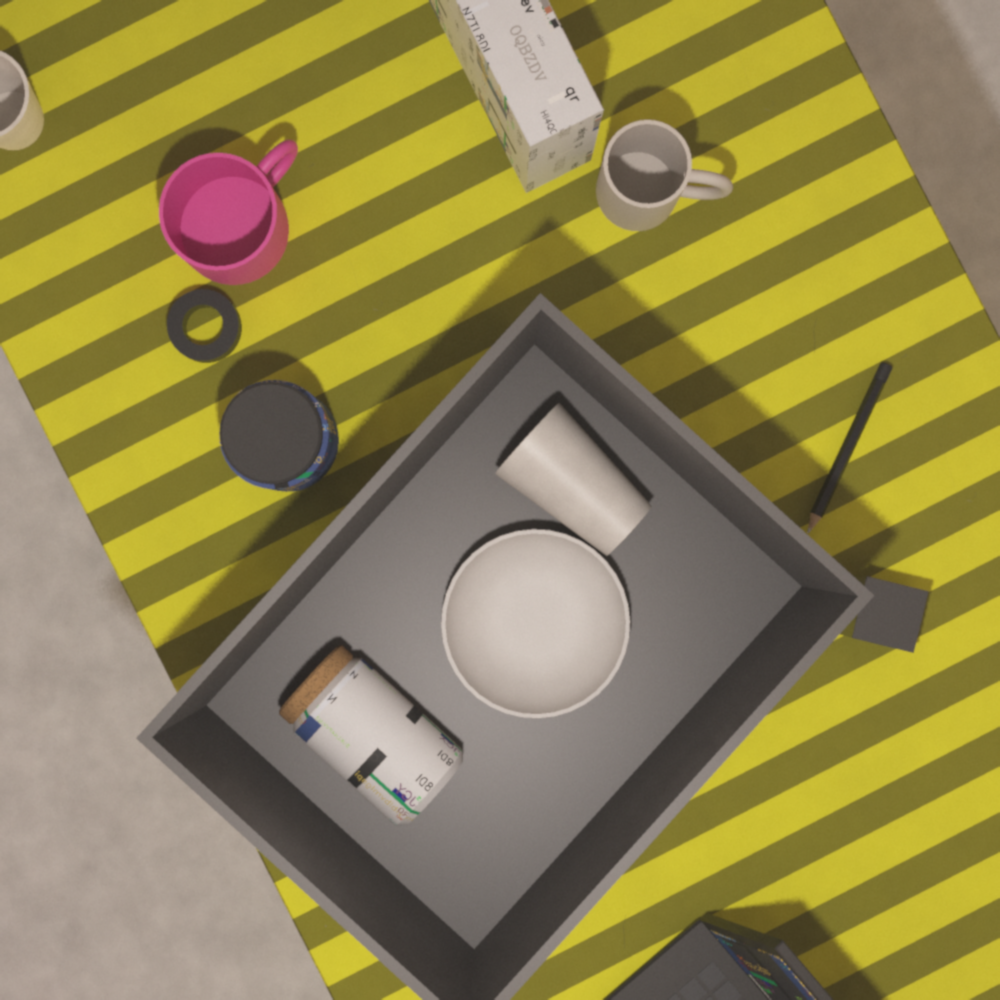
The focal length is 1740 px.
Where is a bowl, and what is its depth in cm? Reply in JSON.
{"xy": [535, 623], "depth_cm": 137.1}
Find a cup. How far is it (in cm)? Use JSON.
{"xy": [575, 481], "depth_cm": 130.8}
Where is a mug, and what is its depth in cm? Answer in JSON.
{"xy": [228, 214], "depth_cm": 138.0}
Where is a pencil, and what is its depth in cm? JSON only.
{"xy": [849, 444], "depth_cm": 137.1}
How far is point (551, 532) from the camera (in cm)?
133.4
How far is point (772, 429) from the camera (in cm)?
138.1
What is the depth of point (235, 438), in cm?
127.0
